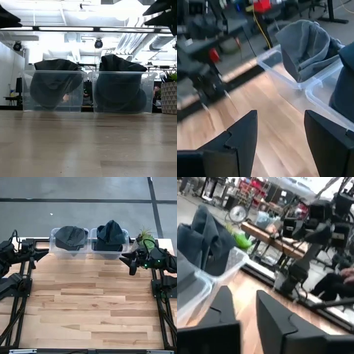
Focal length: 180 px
Check which of the point at (334, 239) and the point at (261, 238) is farther from the camera. Answer: the point at (261, 238)
Check which of the point at (302, 282) and the point at (233, 252) is farther from the camera. Answer: the point at (302, 282)
Check which of the point at (293, 230) and the point at (299, 268) is farther from the camera. Answer: the point at (299, 268)
